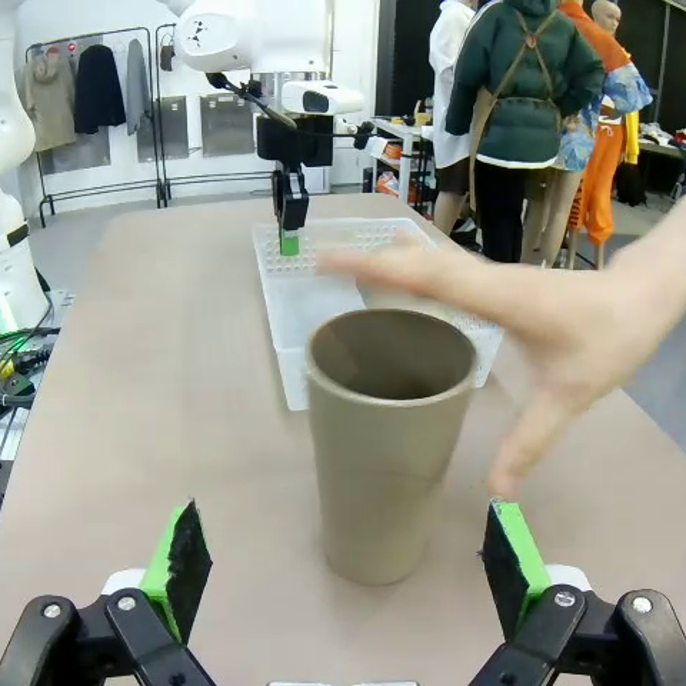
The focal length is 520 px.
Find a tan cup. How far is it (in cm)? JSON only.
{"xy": [403, 432], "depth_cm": 23.0}
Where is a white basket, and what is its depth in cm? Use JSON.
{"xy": [305, 299], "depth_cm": 64.4}
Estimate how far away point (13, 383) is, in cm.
68.3
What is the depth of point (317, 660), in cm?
27.0
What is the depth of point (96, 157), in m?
3.488
